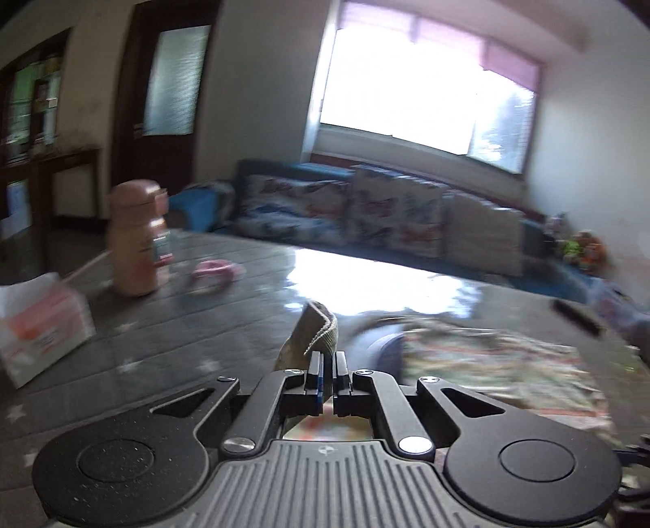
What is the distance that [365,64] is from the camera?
2.17 metres

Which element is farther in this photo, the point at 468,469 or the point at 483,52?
the point at 483,52

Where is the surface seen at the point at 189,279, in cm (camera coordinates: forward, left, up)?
(43.8, 21.6, 1.0)

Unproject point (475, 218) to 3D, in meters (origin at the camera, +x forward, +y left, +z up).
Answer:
(1.776, -0.964, 0.438)

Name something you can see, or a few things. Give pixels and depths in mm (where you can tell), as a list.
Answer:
- sleeve cuff (321, 337)
- tissue pack (41, 325)
- pink bottle (136, 240): 340 mm

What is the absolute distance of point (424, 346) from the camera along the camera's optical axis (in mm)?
388

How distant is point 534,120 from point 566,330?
2.95 metres

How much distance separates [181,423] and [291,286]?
411 millimetres

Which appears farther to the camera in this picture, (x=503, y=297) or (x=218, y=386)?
(x=503, y=297)

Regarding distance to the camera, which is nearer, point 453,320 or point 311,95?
point 453,320

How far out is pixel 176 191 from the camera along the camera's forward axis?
2176 millimetres

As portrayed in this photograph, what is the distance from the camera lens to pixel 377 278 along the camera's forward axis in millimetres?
561

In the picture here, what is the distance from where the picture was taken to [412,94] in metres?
2.29

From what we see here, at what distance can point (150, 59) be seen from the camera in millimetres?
1692

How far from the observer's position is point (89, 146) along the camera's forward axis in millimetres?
1759

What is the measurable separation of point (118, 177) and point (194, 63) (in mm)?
1153

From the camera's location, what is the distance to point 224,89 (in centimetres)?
166.9

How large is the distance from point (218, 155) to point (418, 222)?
4.665 feet
